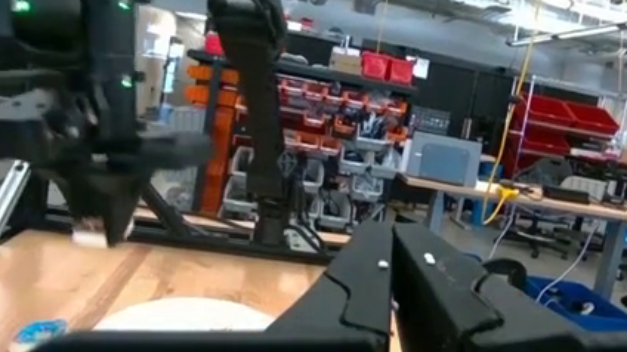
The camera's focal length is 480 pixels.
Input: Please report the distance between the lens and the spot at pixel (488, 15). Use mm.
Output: 4428 mm
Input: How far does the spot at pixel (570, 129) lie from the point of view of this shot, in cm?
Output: 345.3 cm
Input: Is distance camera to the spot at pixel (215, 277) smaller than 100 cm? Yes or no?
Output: yes
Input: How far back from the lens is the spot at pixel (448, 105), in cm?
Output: 396.9 cm
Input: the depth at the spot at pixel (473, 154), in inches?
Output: 85.2 in
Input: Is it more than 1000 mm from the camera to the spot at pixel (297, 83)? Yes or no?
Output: yes
